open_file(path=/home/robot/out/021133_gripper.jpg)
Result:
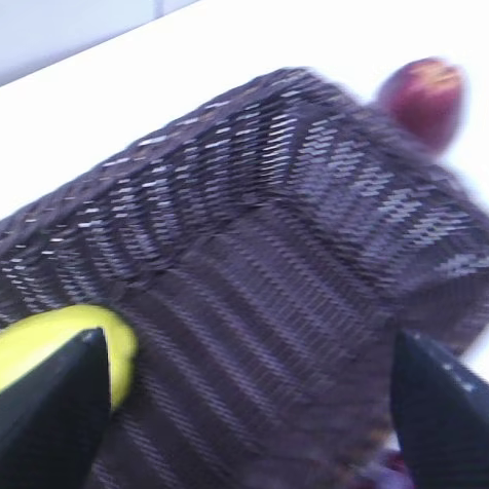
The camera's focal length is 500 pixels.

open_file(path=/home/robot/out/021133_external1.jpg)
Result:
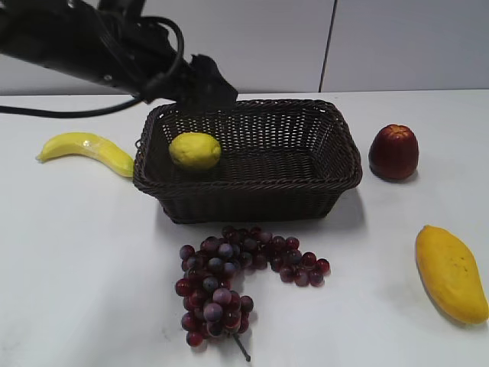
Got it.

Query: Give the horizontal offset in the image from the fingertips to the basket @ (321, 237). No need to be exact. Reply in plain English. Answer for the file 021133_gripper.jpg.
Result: Looks like 6 cm right.
